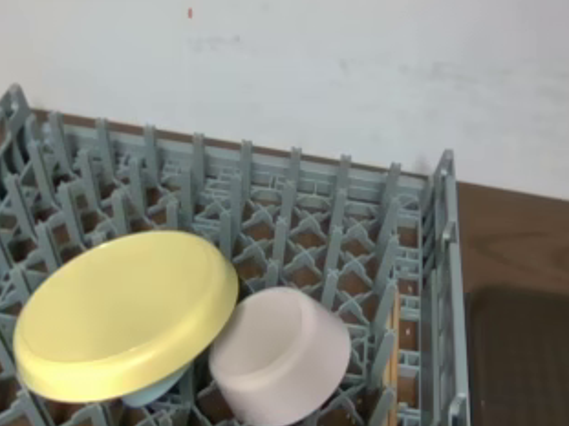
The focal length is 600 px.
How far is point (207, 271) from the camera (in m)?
0.459
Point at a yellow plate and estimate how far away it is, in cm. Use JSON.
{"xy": [125, 315], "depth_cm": 43.9}
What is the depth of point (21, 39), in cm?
71.3
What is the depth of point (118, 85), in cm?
73.4
